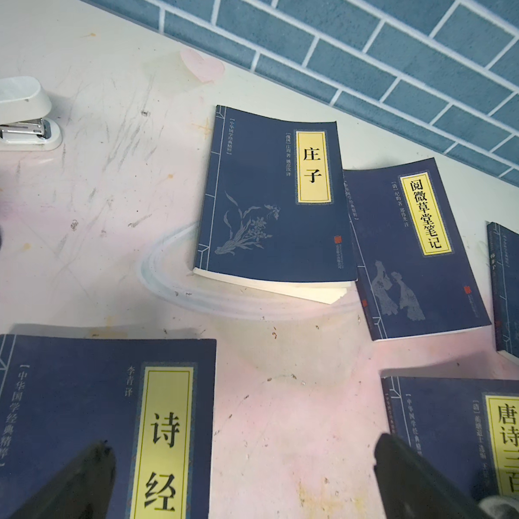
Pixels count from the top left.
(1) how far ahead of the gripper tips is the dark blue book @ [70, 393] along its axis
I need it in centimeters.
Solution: 5.9 centimeters
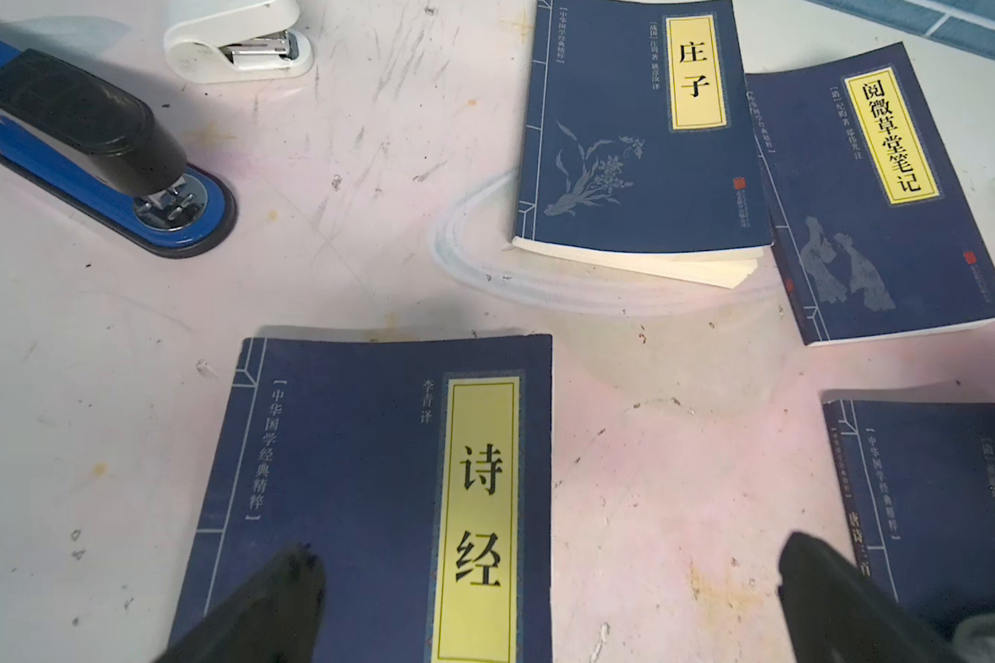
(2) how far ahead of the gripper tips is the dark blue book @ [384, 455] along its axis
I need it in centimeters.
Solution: 7.5 centimeters
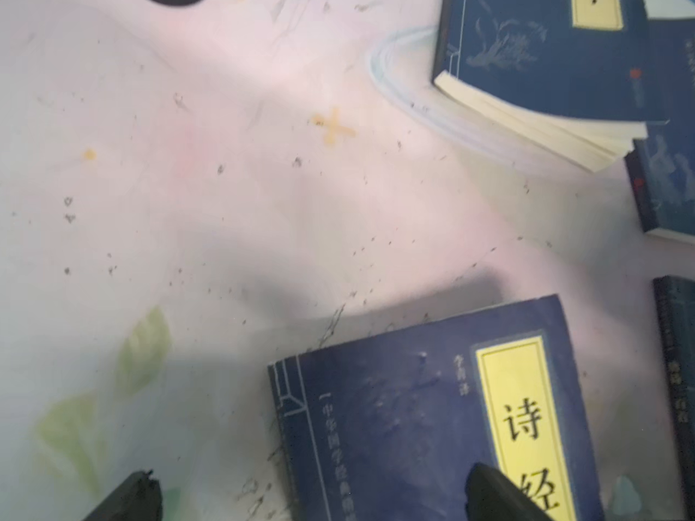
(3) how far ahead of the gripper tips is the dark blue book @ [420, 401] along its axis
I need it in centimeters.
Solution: 4.1 centimeters
